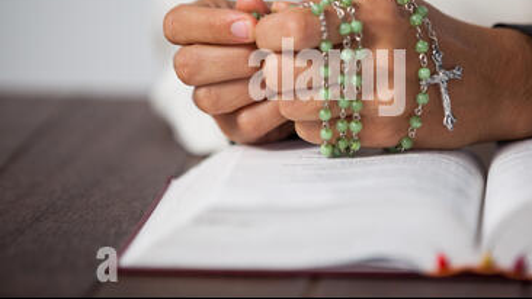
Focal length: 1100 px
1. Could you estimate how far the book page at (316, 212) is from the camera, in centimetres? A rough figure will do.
50 cm.
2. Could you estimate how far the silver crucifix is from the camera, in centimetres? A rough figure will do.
56 cm.
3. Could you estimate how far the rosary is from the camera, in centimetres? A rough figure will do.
55 cm.
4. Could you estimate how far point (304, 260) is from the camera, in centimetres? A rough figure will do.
48 cm.
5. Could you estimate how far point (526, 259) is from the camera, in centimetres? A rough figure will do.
48 cm.
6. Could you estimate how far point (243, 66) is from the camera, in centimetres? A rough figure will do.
56 cm.
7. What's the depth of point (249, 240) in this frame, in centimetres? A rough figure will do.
49 cm.
